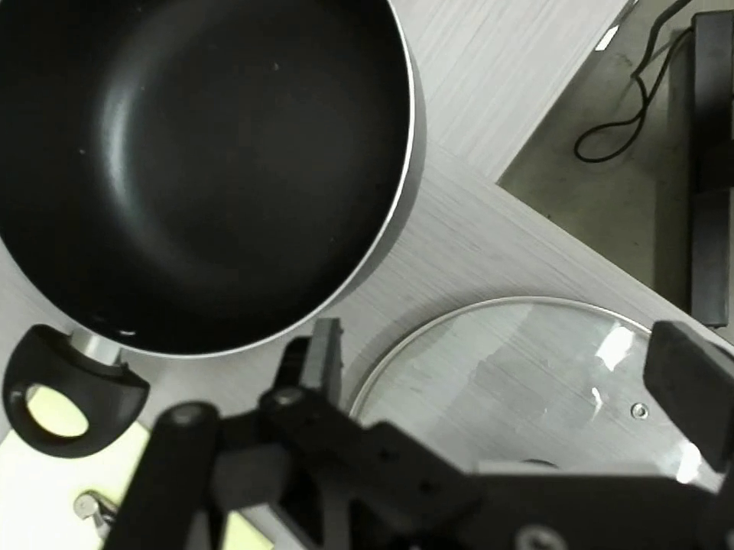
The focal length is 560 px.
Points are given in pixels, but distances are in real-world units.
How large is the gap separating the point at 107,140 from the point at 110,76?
0.139ft

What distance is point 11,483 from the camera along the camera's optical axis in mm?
457

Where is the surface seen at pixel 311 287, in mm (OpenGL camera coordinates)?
(-36, -8, -365)

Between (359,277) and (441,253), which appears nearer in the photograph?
(359,277)

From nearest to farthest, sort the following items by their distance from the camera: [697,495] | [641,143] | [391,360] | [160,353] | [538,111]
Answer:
[697,495] → [160,353] → [538,111] → [391,360] → [641,143]

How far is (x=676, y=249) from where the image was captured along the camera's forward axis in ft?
4.144

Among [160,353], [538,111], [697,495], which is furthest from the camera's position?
[538,111]

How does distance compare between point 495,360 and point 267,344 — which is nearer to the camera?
point 495,360

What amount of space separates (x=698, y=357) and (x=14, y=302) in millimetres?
471

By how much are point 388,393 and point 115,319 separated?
6.99 inches

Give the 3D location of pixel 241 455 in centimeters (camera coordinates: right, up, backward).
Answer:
(-2.4, -3.5, -10.9)

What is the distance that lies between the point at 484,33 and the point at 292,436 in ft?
1.042

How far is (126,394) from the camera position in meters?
0.310

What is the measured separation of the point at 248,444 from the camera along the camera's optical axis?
0.110 meters

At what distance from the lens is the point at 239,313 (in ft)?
1.204

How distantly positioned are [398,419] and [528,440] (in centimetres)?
8.7

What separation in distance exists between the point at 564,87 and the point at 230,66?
0.217 meters

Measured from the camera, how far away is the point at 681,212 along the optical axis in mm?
1253

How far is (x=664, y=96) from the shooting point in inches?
49.02

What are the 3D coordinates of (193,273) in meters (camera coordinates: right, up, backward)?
(-0.118, 0.001, -0.388)

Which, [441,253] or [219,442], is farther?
[441,253]

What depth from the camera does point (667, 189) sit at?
125.8cm

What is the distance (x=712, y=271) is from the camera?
1175 mm
